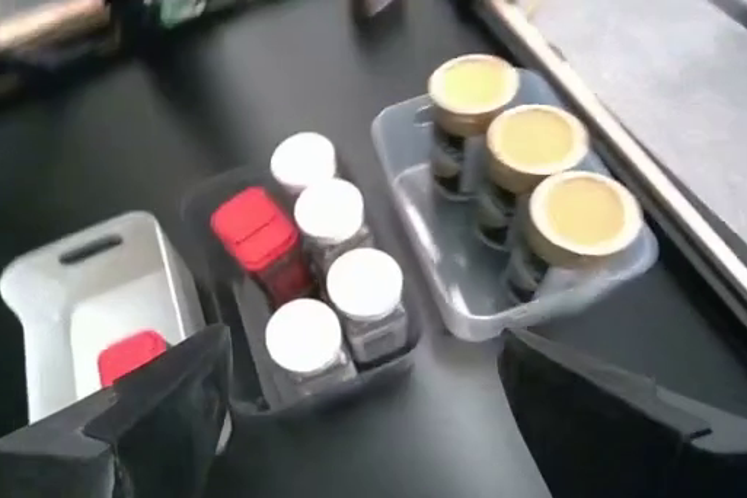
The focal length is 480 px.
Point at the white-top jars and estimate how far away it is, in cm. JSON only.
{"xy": [332, 211], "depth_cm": 32.5}
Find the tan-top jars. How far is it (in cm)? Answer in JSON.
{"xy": [536, 144], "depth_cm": 31.6}
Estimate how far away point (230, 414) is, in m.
0.394
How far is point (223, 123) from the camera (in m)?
0.550
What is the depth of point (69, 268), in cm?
40.9
